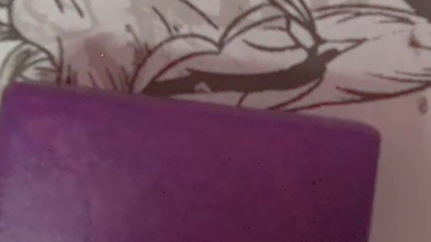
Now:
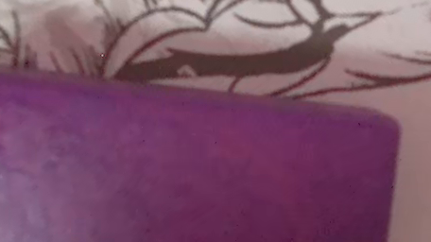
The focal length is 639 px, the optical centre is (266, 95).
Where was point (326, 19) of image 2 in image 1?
[320, 44]
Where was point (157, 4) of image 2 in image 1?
[178, 31]
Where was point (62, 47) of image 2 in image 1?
[99, 67]
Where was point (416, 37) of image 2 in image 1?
[395, 59]
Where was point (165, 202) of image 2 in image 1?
[186, 195]
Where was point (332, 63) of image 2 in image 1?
[324, 81]
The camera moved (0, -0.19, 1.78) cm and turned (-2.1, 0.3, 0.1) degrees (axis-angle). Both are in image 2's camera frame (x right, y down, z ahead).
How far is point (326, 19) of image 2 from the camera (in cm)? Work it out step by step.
In image 1: (320, 44)
Lens distortion: small, but non-square pixels can throw off triangulation
Depth by eye ~ 9.5 cm
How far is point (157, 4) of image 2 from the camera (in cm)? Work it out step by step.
In image 1: (178, 31)
Lens distortion: small, but non-square pixels can throw off triangulation
Depth by eye ~ 9.4 cm
